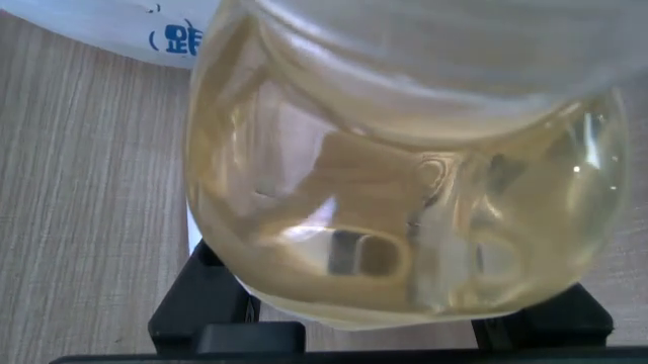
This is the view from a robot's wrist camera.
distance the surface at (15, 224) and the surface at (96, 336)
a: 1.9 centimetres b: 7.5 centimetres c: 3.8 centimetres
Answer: b
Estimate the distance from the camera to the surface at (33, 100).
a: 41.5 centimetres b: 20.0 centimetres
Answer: b
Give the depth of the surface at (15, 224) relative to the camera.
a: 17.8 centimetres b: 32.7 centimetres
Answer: a
